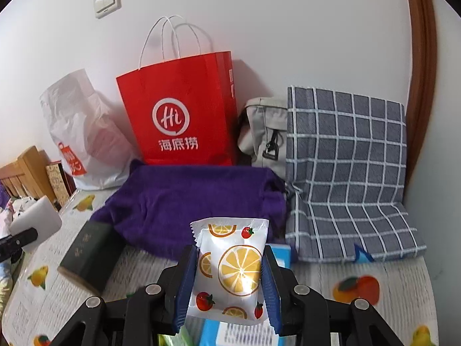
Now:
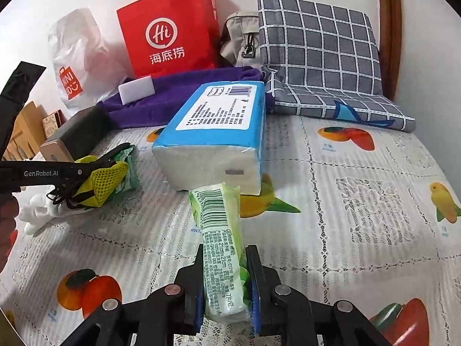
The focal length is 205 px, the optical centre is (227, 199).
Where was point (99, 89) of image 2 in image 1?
[105, 172]
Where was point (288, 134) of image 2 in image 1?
hidden
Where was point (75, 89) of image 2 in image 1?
[78, 169]
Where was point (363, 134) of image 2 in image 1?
[372, 285]
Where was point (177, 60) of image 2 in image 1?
[190, 151]
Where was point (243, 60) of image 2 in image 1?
[264, 161]
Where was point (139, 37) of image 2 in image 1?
[145, 118]
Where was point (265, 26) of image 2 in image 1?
[295, 135]
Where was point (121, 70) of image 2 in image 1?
[127, 148]
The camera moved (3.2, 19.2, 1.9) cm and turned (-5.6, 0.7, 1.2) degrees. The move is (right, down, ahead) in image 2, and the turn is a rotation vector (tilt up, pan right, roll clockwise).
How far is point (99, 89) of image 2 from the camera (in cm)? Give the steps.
Match in image 1: (105, 172)
Lens distortion: too large to triangulate
Depth by eye ≈ 41.3 cm
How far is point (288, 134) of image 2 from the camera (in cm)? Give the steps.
Match in image 1: hidden, so can't triangulate
Depth by eye ≈ 24.2 cm
